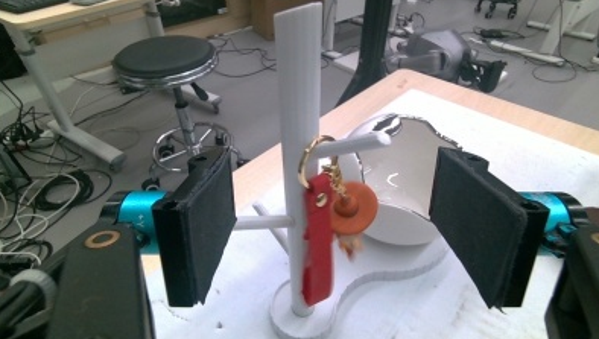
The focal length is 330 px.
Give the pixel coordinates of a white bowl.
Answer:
[408, 190]

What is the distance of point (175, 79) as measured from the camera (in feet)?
3.199

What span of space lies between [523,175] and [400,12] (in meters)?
2.901

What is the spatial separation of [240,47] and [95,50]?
0.927 m

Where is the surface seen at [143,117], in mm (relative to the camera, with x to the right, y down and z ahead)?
(-799, -265, 1697)

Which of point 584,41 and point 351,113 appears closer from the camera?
point 351,113

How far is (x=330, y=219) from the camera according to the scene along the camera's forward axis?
19.1 cm

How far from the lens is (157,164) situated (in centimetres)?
124.2

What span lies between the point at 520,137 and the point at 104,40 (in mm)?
2129

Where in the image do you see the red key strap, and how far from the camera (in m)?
[318, 248], 0.195 m

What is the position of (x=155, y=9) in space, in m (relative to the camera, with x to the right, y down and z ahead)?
(-0.706, -0.785, 1.617)

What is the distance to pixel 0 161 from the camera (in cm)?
132.3

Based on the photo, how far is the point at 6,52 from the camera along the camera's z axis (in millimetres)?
1678

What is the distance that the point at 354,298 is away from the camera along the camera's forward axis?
30.5 centimetres

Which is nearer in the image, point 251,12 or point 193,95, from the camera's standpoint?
point 193,95

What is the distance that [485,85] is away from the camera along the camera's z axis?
1742mm

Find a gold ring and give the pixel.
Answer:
(309,161)

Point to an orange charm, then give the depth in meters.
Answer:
[353,209], 0.200 meters

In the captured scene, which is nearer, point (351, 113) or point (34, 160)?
point (351, 113)

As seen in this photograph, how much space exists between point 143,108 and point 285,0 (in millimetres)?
1331

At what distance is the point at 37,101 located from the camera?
1788 millimetres

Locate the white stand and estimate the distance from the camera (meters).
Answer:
(298, 137), 0.167 meters
